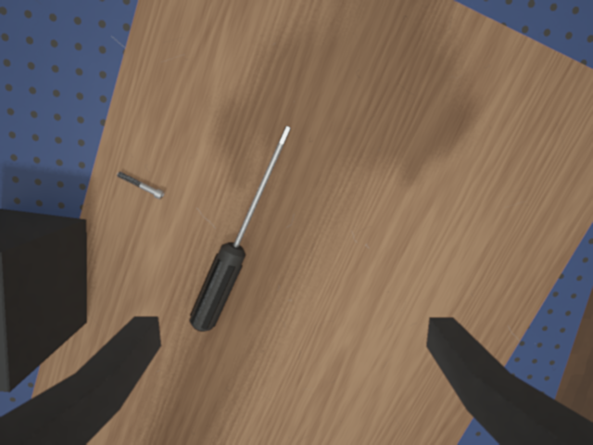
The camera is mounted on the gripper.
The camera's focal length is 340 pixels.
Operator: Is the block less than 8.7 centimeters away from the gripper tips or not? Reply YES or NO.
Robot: NO
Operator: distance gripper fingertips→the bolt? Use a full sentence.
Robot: The gap from the gripper tips to the bolt is around 13.9 centimeters.
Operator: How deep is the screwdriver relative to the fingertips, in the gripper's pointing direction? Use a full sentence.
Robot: Measured along the approach axis, the fingertips are short of the screwdriver by 8.7 centimeters.
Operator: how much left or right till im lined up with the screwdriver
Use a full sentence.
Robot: The left/right displacement of the screwdriver relative to the tool tip is 4.0 centimeters to the left.
